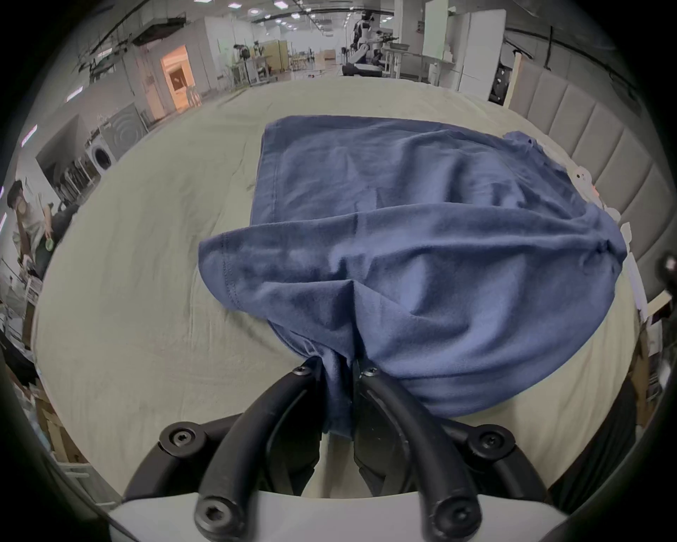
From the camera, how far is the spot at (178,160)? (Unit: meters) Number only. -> 0.213
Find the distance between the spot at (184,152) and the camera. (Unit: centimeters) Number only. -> 22.7
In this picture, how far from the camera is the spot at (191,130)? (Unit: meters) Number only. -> 0.296
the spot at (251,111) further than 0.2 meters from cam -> yes
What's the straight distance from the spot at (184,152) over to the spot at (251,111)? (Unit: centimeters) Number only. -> 16.4
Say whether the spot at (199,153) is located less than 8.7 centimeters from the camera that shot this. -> no
